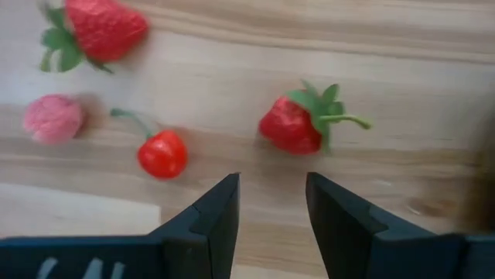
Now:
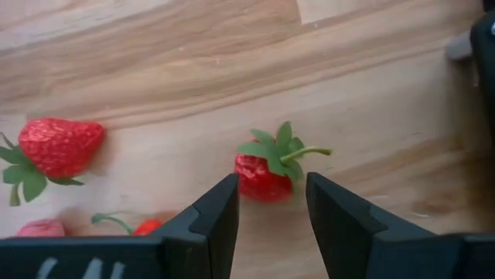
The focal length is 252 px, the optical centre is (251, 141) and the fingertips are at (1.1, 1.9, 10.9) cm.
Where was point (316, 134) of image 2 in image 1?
[357, 105]
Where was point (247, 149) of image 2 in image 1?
[296, 97]
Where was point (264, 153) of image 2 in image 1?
[311, 106]
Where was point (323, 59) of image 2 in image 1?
[393, 34]
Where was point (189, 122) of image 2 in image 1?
[239, 49]
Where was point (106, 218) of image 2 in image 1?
[126, 114]
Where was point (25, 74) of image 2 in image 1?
out of view
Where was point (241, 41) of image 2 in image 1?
out of view
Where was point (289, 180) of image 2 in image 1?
[320, 140]
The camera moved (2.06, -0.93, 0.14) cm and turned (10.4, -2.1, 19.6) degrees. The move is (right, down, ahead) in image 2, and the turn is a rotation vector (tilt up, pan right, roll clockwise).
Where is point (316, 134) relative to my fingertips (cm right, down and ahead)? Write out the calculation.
Match in image 1: (357, 105)
Lens distortion: small
Corrected for the turn = (357, 105) rotated by (-10.4, 2.1, -19.6) degrees = (355, 115)
Shift in x = 355 − 316 = 39 px
Pixels from centre = 355 − 251 = 104 px
Depth = (focal length × move right − pixels from centre × move ahead) ÷ shift = (252 × 2.06 − 104 × 0.14) ÷ 39 = (519.12 − 14.56) ÷ 39 = 504.56 ÷ 39 = 12.9 cm
Right of the camera = (x − centre x) × depth ÷ focal length = (316 − 251) × 12.9 ÷ 252 = 3.3 cm
Down from the camera = (y − centre y) × depth ÷ focal length = (134 − 141) × 12.9 ÷ 252 = -0.4 cm
Offset = (right, down, depth) − fingertips = (3.3, -0.4, 12.9) − (1.1, 1.9, 10.9) = (2.2, -2.3, 2.0) cm
Between the fingers? no
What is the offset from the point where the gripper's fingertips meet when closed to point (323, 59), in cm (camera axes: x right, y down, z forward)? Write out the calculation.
Match in image 1: (393, 34)
Lens distortion: small
Corrected for the turn = (393, 34) rotated by (-10.4, 2.1, -19.6) degrees = (360, 43)
Shift in x = 360 − 323 = 37 px
Pixels from centre = 360 − 251 = 109 px
Depth = (focal length × move right − pixels from centre × move ahead) ÷ shift = (252 × 2.06 − 109 × 0.14) ÷ 37 = (519.12 − 15.26) ÷ 37 = 503.86 ÷ 37 = 13.6 cm
Right of the camera = (x − centre x) × depth ÷ focal length = (323 − 251) × 13.6 ÷ 252 = 3.9 cm
Down from the camera = (y − centre y) × depth ÷ focal length = (59 − 141) × 13.6 ÷ 252 = -4.4 cm
Offset = (right, down, depth) − fingertips = (3.9, -4.4, 13.6) − (1.1, 1.9, 10.9) = (2.8, -6.3, 2.7) cm
Between the fingers? no
